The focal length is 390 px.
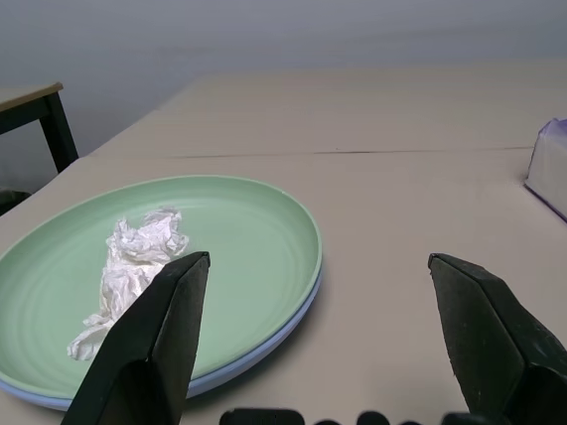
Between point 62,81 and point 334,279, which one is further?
point 62,81

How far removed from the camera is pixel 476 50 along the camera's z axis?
126.8cm

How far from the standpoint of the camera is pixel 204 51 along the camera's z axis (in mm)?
1370

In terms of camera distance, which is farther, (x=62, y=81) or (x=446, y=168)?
(x=62, y=81)

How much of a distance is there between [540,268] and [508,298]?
0.614 ft

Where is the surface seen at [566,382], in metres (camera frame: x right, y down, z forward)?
(0.051, 0.030, 0.069)

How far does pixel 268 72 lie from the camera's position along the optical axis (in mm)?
1004

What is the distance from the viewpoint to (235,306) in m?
0.210

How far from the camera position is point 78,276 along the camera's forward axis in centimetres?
24.0

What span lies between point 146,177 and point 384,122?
0.322 metres

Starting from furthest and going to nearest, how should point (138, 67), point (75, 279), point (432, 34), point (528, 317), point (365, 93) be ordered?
1. point (138, 67)
2. point (432, 34)
3. point (365, 93)
4. point (75, 279)
5. point (528, 317)

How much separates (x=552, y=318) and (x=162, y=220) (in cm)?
21.7

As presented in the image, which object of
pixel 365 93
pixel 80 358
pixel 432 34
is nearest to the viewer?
pixel 80 358

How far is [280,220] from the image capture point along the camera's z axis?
263mm

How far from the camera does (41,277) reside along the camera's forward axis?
236 millimetres

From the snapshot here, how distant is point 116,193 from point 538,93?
653 millimetres

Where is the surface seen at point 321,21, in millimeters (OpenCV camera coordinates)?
(123, -621, 1279)

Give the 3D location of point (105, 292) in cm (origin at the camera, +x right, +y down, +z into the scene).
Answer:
(-8.9, 4.0, 19.4)

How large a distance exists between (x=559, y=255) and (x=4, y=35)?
70.51 inches

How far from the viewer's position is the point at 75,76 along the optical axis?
1472 mm

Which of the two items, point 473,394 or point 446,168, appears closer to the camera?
point 473,394

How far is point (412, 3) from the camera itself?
1.227 metres

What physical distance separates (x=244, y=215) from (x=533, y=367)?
22.4cm
